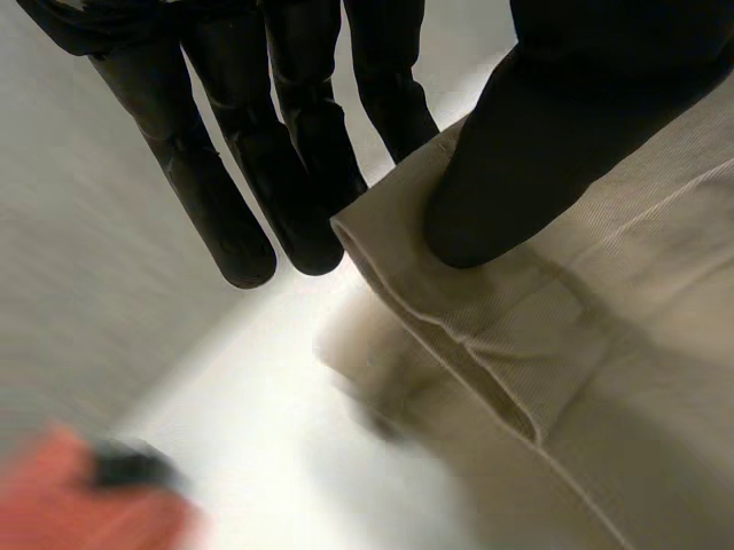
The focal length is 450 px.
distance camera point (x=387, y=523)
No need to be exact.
234 mm.

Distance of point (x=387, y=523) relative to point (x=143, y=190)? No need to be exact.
578 mm.

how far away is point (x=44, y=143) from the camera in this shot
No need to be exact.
569 mm.

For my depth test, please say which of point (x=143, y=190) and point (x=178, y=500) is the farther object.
Point (x=143, y=190).

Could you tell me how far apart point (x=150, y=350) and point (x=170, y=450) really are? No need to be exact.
286 mm.

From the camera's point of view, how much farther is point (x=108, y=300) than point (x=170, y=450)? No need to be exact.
210 mm.

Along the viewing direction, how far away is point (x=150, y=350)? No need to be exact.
659 mm.

